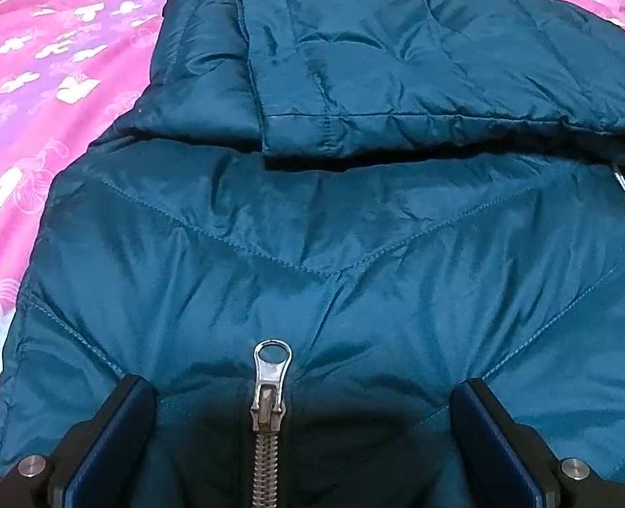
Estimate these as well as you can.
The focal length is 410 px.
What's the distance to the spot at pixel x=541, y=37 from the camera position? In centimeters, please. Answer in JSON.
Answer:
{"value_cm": 16.5}
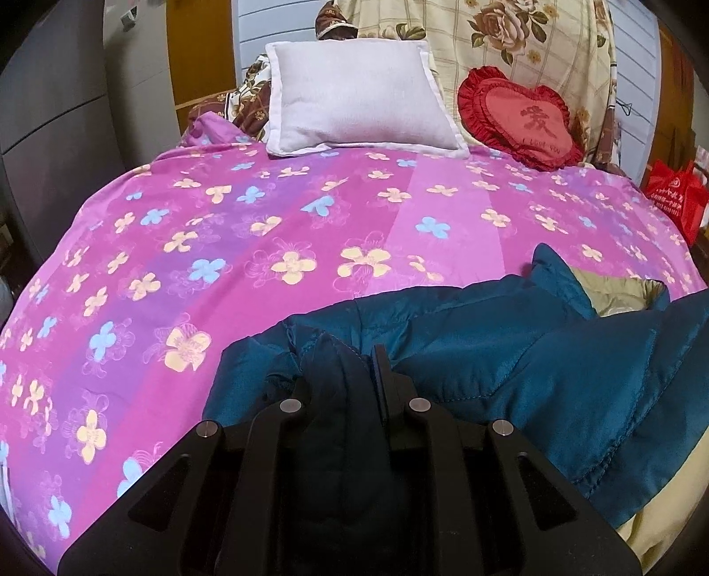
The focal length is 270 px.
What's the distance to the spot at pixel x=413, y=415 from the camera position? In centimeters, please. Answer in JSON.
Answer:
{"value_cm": 7.5}
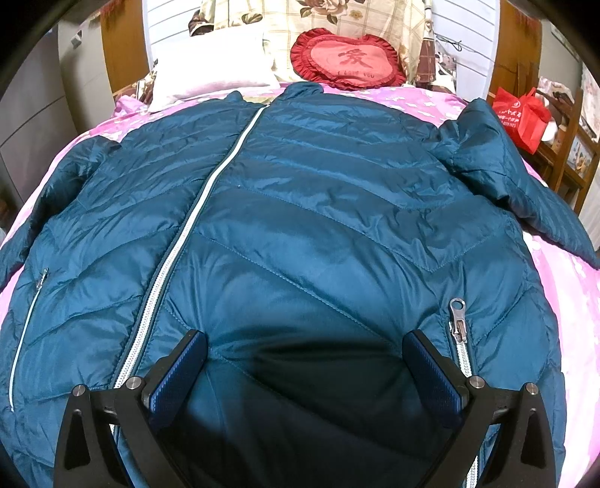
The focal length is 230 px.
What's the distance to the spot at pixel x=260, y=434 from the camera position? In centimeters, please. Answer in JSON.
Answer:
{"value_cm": 7.4}
